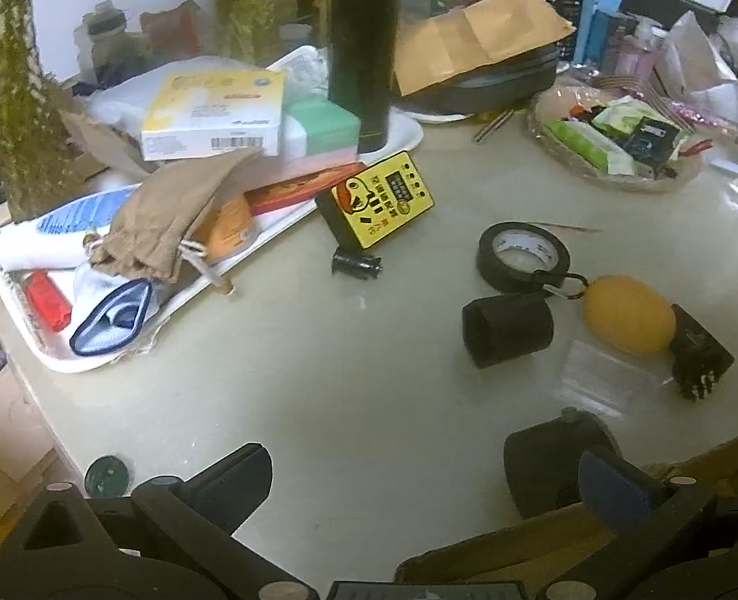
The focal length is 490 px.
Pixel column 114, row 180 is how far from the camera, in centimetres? roughly 44.6 centimetres
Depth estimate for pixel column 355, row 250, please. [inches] roughly 14.0 inches
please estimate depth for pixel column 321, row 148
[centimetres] roughly 41.9 centimetres
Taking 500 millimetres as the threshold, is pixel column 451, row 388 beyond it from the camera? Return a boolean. false
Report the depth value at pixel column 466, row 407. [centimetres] roughly 28.6 centimetres
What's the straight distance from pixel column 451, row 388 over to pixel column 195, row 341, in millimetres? roughly 176 millimetres
